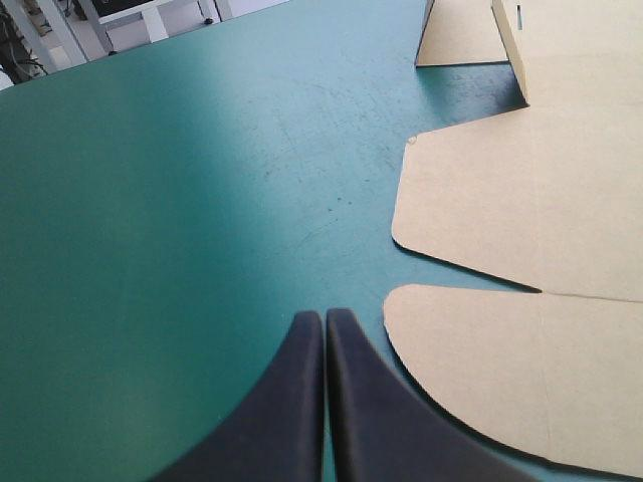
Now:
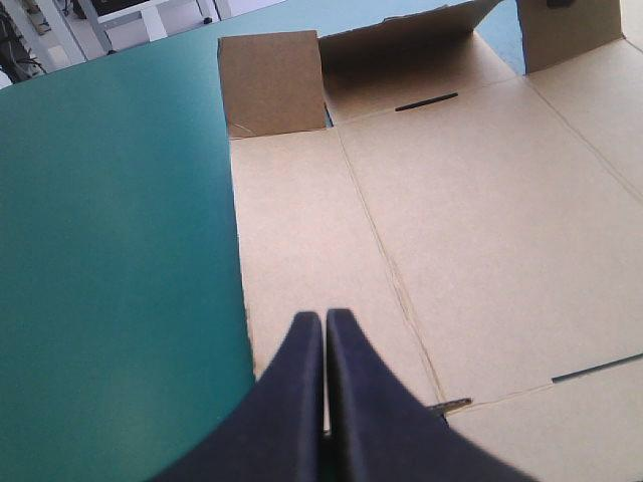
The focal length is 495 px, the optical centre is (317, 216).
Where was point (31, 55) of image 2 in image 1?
[32, 56]
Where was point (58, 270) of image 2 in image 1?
[60, 269]
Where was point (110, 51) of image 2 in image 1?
[111, 52]
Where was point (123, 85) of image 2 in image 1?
[124, 86]
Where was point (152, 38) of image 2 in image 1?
[153, 39]
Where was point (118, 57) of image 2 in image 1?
[119, 58]
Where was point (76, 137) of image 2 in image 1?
[78, 137]
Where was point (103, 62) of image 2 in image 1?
[105, 63]
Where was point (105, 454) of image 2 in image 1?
[107, 452]
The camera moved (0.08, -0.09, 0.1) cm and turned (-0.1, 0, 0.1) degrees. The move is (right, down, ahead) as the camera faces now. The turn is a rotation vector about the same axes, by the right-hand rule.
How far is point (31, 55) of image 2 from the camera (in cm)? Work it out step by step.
Same point in image 1: (32, 56)
Lens distortion: small
Without the rotation = (32, 56) rotated by (0.1, 0, -0.1) degrees = (32, 56)
Disparity in x = 32 − 31 = 1 px, too small to triangulate
Estimated depth ≈ 203.2 cm
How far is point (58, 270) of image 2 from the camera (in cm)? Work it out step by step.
Same point in image 1: (60, 269)
Lens distortion: small
Without the rotation = (60, 269) rotated by (0.1, 0, -0.1) degrees = (60, 269)
Disparity in x = 60 − 58 = 2 px, too small to triangulate
Estimated depth ≈ 39.0 cm
